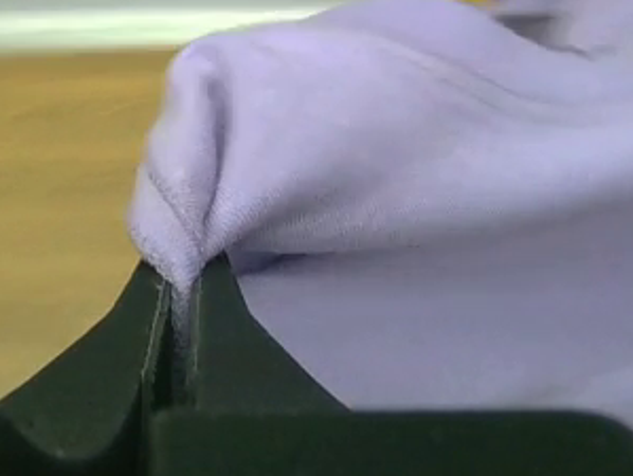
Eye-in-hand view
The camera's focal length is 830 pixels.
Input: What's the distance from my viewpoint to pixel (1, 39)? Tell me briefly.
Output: Somewhere near 28.2 inches.
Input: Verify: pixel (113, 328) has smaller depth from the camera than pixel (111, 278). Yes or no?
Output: yes
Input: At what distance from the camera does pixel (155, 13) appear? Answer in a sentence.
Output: The camera is 27.1 inches from pixel (155, 13).
